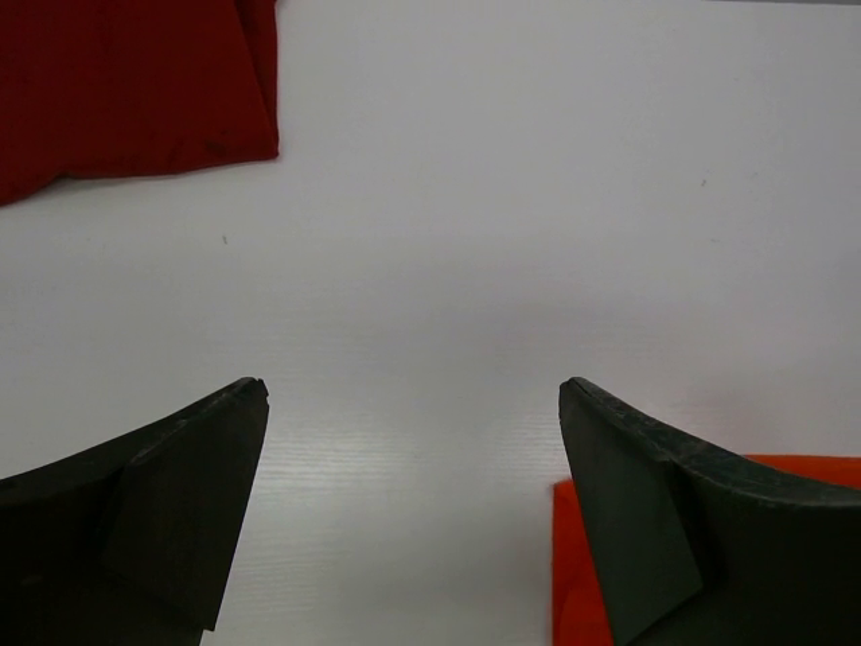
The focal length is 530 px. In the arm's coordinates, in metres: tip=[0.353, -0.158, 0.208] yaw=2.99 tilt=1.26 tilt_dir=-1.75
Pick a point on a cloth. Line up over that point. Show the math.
Cloth: at (121, 88)
Spot straight below the gripper: (401, 468)
Offset right in the picture: about -0.201 m
Offset up in the picture: about 0.254 m
Picture right, in the arm's axes = (cos(yaw), sin(yaw)) = (cos(2.99), sin(2.99)) = (-0.989, 0.151)
Picture up, in the arm's axes = (-sin(yaw), cos(yaw)) = (-0.151, -0.989)
Move = offset right * picture right + offset up * picture up = -0.201 * (-0.989, 0.151) + 0.254 * (-0.151, -0.989) = (0.160, -0.282) m
Target = tip + move = (0.353, -0.158) + (0.160, -0.282) = (0.513, -0.440) m
Distance to move = sqrt(0.160^2 + (-0.282)^2) = 0.324 m
Lined up to begin with (within 0.02 m)? 0.324 >= 0.02, so no
